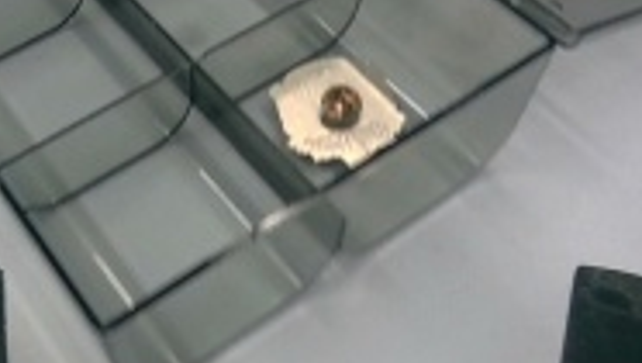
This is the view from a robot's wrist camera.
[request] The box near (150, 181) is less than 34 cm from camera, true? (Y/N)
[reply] Y
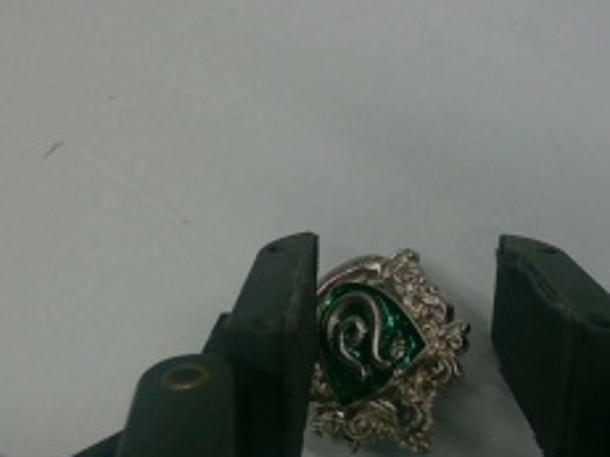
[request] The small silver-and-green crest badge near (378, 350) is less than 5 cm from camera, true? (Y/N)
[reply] N
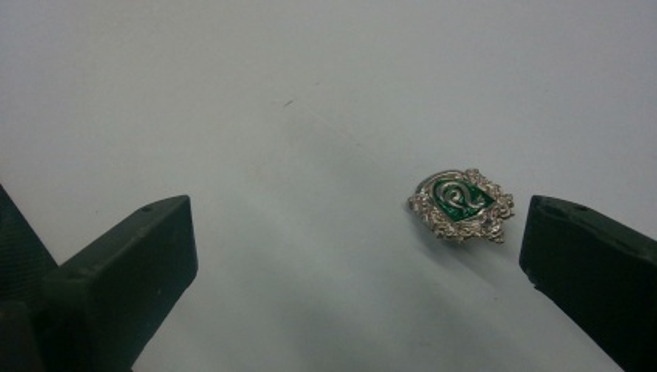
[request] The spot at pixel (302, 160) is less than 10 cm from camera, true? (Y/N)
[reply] N
